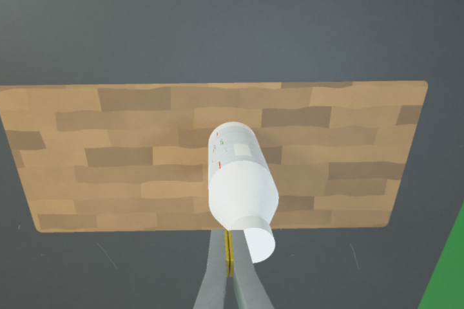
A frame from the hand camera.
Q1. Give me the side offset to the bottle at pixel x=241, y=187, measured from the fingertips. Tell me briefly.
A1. It's 1.6 cm right.

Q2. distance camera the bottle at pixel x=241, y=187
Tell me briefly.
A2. 22.5 cm, roughly.

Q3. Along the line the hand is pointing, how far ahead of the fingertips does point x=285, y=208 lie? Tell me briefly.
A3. 21.9 cm.

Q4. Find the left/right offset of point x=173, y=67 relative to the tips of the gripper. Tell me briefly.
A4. For point x=173, y=67: 4.8 cm left.

